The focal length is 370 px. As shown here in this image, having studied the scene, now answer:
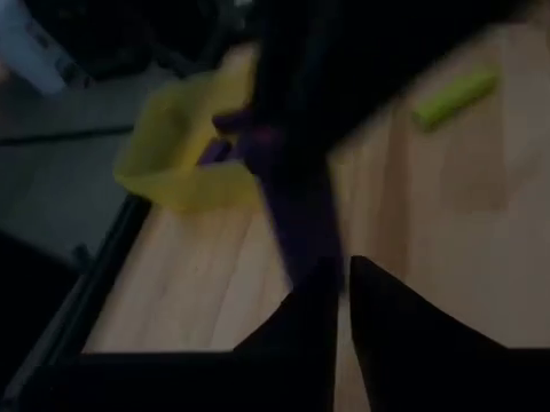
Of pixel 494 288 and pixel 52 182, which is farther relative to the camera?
pixel 52 182

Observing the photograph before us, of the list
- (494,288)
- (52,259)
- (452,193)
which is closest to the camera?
(494,288)

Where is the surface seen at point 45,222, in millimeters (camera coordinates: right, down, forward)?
(-1188, 87, 2034)

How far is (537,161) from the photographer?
0.254 metres

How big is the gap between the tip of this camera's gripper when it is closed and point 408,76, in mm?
58

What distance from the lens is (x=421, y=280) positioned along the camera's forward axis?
247 millimetres

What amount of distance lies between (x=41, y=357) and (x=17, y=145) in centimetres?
287.6

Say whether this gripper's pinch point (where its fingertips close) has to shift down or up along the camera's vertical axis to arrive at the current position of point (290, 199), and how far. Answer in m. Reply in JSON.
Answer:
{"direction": "up", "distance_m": 0.022}

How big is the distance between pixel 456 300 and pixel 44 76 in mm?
3332

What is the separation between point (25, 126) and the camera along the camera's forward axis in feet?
9.265

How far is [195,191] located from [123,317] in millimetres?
130

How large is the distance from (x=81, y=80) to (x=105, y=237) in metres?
2.931

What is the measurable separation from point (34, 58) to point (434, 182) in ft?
10.581

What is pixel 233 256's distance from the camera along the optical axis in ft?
1.077

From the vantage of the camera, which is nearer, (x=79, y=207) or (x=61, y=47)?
(x=79, y=207)

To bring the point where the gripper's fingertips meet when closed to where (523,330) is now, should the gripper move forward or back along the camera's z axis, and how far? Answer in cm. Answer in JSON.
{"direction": "forward", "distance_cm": 9.7}

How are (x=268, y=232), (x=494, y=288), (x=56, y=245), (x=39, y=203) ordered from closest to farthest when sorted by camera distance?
(x=494, y=288) → (x=268, y=232) → (x=56, y=245) → (x=39, y=203)

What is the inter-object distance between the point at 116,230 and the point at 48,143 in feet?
8.272

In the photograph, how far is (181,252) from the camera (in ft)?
1.171

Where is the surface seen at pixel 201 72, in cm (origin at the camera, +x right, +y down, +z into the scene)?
(-9.4, -17.2, 48.9)

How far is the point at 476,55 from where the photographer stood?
0.333 metres

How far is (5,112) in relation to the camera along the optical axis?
3.123 metres

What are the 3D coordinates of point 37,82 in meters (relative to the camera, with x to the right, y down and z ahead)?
(-1.744, -0.908, 2.896)

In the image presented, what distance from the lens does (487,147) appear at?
10.96 inches

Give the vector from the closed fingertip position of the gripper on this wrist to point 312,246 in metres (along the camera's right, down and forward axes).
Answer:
(-0.008, -0.006, 0.017)

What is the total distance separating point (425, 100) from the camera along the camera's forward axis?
12.22 inches

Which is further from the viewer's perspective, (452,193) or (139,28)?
(139,28)
